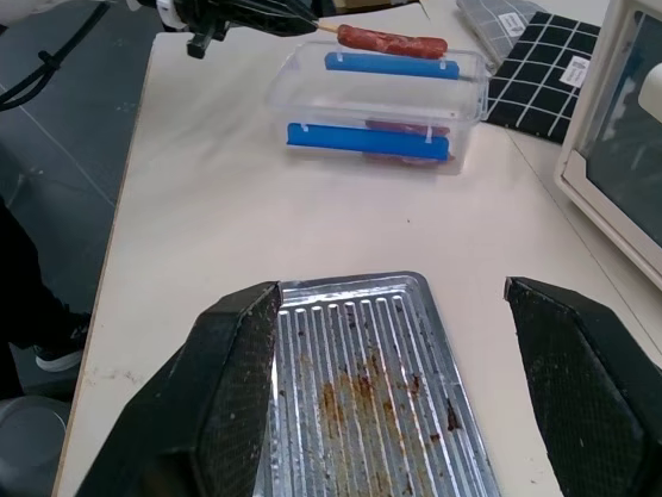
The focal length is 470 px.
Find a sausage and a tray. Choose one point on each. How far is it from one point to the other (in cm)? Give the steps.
Sausage: pixel (358, 38), depth ≈ 45.4 cm
Tray: pixel (376, 458), depth ≈ 28.6 cm
Difference in the image plane ≈ 33.3 cm
Depth difference = 45.4 − 28.6 = 16.8 cm
Total distance = √(difference in the image plane² + depth difference²) = √(33.3² + 16.8²) = 37.3 cm
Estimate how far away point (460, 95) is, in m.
0.565
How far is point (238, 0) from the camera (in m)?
0.372
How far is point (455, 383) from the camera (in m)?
0.314
